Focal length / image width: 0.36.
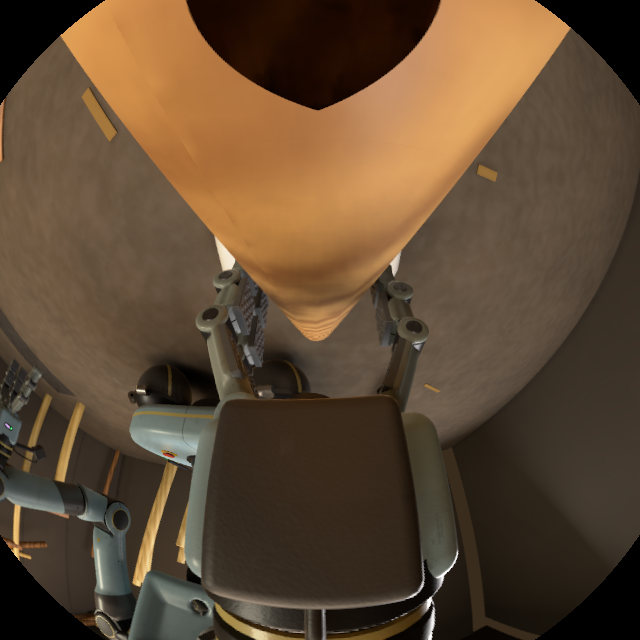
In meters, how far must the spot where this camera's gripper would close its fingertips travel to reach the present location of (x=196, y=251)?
0.342

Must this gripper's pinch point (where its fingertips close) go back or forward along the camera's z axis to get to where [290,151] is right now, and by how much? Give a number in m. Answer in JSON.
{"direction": "back", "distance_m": 0.126}

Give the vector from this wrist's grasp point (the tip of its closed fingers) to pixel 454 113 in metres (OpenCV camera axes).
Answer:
(0.014, 0.006, -0.131)

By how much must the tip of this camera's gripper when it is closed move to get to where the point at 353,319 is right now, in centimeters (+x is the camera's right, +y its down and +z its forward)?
(8.0, 2.3, 38.9)

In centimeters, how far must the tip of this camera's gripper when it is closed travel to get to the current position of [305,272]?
9.2

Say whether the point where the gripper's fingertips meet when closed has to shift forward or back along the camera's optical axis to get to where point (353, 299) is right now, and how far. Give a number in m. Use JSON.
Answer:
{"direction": "back", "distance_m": 0.038}

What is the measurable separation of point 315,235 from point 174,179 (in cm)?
2.5

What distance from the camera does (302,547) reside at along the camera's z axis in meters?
0.020

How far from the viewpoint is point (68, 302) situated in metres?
0.391

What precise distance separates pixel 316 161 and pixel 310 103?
3.03 inches

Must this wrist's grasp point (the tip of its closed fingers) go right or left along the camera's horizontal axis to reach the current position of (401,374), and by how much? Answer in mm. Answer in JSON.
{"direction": "right", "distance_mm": 33}

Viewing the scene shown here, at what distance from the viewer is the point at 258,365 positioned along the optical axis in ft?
0.403

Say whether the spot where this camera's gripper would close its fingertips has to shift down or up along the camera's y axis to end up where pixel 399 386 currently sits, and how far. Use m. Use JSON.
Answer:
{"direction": "down", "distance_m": 0.049}

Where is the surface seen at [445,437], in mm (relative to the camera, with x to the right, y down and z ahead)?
(1053, 986, 1579)

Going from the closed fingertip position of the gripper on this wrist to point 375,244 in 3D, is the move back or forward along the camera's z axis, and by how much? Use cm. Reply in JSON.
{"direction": "back", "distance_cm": 10.2}

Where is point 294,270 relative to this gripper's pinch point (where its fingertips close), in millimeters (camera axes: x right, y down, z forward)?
(-3, 13, -91)

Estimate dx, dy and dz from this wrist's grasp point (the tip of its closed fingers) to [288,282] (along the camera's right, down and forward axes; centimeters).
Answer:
(-0.6, 1.4, -8.0)

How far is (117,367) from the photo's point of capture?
1.978ft

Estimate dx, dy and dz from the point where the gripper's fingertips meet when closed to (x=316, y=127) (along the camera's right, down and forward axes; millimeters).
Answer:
(2, 9, -130)

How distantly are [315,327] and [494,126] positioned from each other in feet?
0.569
